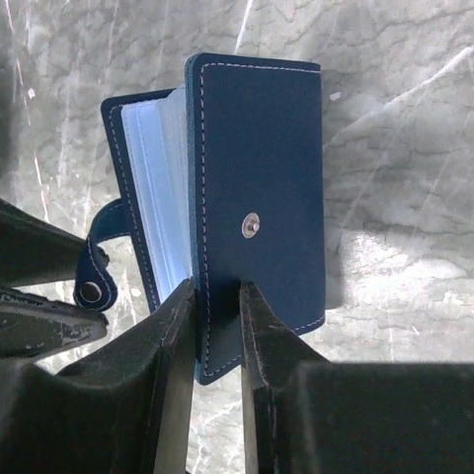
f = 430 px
> Check whether the wallet near [217, 209] sits less than 0.01 metres away from the jaw tips.
Nope
